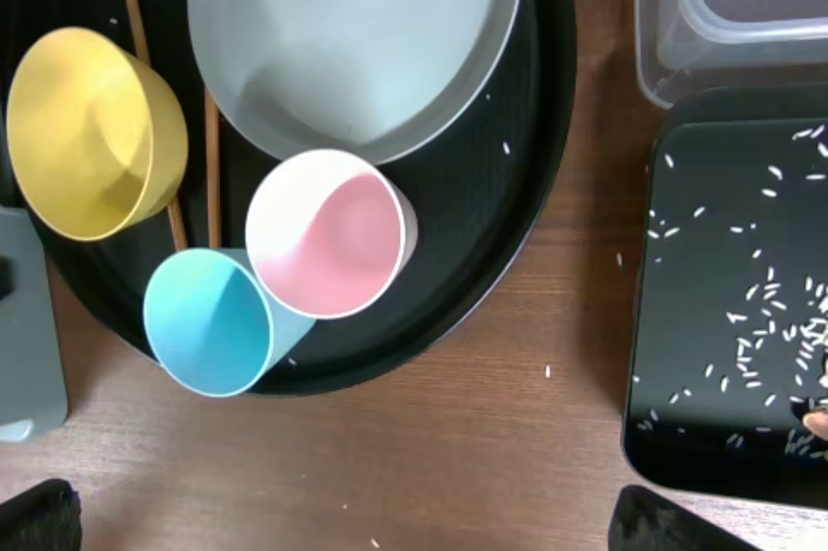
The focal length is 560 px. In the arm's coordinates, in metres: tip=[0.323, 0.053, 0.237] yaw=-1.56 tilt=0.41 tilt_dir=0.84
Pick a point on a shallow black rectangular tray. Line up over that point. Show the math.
Shallow black rectangular tray: at (730, 127)
Going straight down, the gripper lands at: (468, 311)
Offset right in the image ≈ 0.120 m
Offset up in the image ≈ 0.094 m
Image right, in the arm's axes = (cos(yaw), sin(yaw)) = (cos(-1.56), sin(-1.56)) = (0.011, -1.000)
Image up, in the arm's axes = (-sin(yaw), cos(yaw)) = (1.000, 0.011)
Move = offset right × image right + offset up × image up = 0.120 × (0.011, -1.000) + 0.094 × (1.000, 0.011) = (0.095, -0.119) m
New position = tip + move = (0.323, 0.053) + (0.095, -0.119) = (0.418, -0.066) m
Length of the move = √(0.095² + (-0.119)²) = 0.152 m
Lined up before moving (within 0.02 m)? 0.152 ≥ 0.02, so no
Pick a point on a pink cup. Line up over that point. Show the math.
Pink cup: at (330, 234)
Going straight down, the gripper lands at: (468, 311)
Offset right in the image ≈ -0.071 m
Offset up in the image ≈ 0.041 m
Image right, in the arm's axes = (cos(yaw), sin(yaw)) = (cos(-1.56), sin(-1.56)) = (0.011, -1.000)
Image up, in the arm's axes = (-sin(yaw), cos(yaw)) = (1.000, 0.011)
Move = offset right × image right + offset up × image up = -0.071 × (0.011, -1.000) + 0.041 × (1.000, 0.011) = (0.040, 0.071) m
New position = tip + move = (0.323, 0.053) + (0.040, 0.071) = (0.363, 0.124) m
Length of the move = √(0.040² + 0.071²) = 0.081 m
Lined up before moving (within 0.02 m)? 0.081 ≥ 0.02, so no
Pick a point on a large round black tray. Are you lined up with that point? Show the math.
Large round black tray: at (474, 187)
Going straight down, the gripper lands at: (468, 311)
Offset right in the image ≈ 0.000 m
Offset up in the image ≈ 0.067 m
Image right, in the arm's axes = (cos(yaw), sin(yaw)) = (cos(-1.56), sin(-1.56)) = (0.011, -1.000)
Image up, in the arm's axes = (-sin(yaw), cos(yaw)) = (1.000, 0.011)
Move = offset right × image right + offset up × image up = 0.000 × (0.011, -1.000) + 0.067 × (1.000, 0.011) = (0.067, 0.001) m
New position = tip + move = (0.323, 0.053) + (0.067, 0.001) = (0.390, 0.054) m
Length of the move = √(0.067² + 0.001²) = 0.067 m
Lined up (within 0.02 m)? 0.067 ≥ 0.02, so no
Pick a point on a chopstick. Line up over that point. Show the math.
Chopstick: at (177, 229)
Going straight down, the gripper lands at: (468, 311)
Offset right in the image ≈ -0.192 m
Offset up in the image ≈ 0.043 m
Image right, in the arm's axes = (cos(yaw), sin(yaw)) = (cos(-1.56), sin(-1.56)) = (0.011, -1.000)
Image up, in the arm's axes = (-sin(yaw), cos(yaw)) = (1.000, 0.011)
Move = offset right × image right + offset up × image up = -0.192 × (0.011, -1.000) + 0.043 × (1.000, 0.011) = (0.041, 0.192) m
New position = tip + move = (0.323, 0.053) + (0.041, 0.192) = (0.364, 0.245) m
Length of the move = √(0.041² + 0.192²) = 0.196 m
Lined up before moving (within 0.02 m)? 0.196 ≥ 0.02, so no
